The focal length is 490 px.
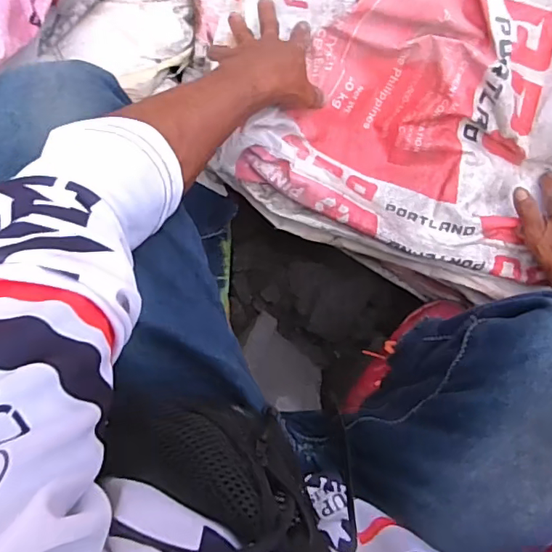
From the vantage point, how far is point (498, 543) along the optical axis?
0.31 m

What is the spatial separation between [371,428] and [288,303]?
1.260 ft

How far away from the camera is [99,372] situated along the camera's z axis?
0.23m

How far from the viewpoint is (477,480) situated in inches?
11.98

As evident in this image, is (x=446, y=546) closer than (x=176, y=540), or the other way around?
(x=176, y=540)

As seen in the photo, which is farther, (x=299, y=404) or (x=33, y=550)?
(x=299, y=404)

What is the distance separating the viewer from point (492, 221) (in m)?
0.57

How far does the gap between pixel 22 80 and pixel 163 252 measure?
0.15 metres

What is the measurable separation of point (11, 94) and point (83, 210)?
13.0 centimetres

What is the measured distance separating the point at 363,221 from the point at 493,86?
207mm

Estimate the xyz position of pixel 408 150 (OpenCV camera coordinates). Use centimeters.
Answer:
(16.3, -15.5, 57.1)

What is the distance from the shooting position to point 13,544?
0.462ft

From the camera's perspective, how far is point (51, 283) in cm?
22.2

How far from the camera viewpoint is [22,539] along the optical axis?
0.469ft

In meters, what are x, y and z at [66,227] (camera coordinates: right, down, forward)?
(-0.099, -0.026, 0.249)

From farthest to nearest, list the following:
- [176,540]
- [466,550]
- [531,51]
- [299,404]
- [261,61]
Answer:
[299,404]
[531,51]
[261,61]
[466,550]
[176,540]

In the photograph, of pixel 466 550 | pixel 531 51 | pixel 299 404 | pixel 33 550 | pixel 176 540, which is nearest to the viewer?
pixel 33 550

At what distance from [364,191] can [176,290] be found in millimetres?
276

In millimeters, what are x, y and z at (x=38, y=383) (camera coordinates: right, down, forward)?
(-82, 36, 191)

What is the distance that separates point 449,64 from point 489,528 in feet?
1.44

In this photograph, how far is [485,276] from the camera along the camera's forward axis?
56.3 centimetres

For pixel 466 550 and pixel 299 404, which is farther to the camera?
pixel 299 404

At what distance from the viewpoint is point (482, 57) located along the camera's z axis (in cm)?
49.3
